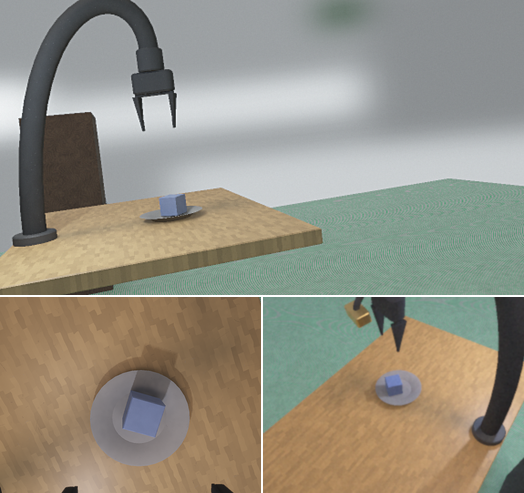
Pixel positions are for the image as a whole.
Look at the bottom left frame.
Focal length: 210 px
What's the fingertip-to-target distance if the target is the cube?
(a) 11.6 centimeters
(b) 16.9 centimeters
Answer:
b
Forward gap along the tool axis between gripper tips and the plate?
(a) 37.9 centimeters
(b) 12.4 centimeters
(c) 21.7 centimeters
(d) 7.1 centimeters
Answer:
c
